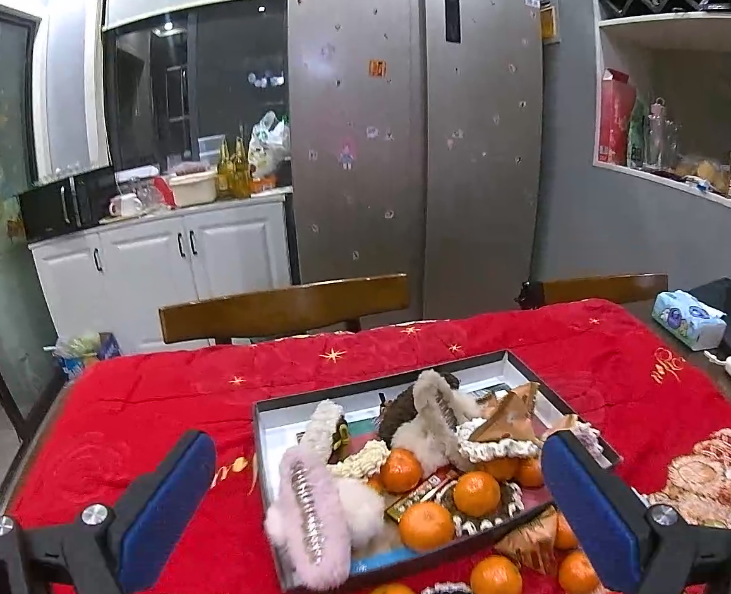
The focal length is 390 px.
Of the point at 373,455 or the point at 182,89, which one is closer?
the point at 373,455

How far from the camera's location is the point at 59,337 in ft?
5.157

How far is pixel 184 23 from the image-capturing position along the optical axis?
59.67 inches

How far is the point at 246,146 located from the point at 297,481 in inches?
68.02

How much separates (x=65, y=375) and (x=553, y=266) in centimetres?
235.4

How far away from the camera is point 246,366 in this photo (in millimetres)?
515

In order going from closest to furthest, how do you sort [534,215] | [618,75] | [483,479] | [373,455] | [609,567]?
[609,567] < [483,479] < [373,455] < [618,75] < [534,215]

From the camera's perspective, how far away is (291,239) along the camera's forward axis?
5.533 feet

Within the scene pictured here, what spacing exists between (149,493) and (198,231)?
1.678m

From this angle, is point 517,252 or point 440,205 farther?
point 517,252

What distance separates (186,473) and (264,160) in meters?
1.756

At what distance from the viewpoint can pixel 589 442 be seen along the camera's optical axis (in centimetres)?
30.4

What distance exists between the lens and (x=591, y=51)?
948 millimetres

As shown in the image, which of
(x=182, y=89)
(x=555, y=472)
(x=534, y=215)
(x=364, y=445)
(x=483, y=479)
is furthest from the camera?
(x=182, y=89)

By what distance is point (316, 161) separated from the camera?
3.851ft

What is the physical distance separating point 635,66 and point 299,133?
1163 mm

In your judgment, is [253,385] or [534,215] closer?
[253,385]

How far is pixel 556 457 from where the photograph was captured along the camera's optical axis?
0.310 feet

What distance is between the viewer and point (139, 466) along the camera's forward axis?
0.338m

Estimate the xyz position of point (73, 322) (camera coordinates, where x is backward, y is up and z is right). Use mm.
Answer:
(-1557, -106, -1489)

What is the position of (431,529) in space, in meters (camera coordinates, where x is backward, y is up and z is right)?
(-0.250, -0.175, 0.049)

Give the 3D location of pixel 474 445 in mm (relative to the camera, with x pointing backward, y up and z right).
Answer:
(-308, -128, 94)

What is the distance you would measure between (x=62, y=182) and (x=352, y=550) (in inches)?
73.13
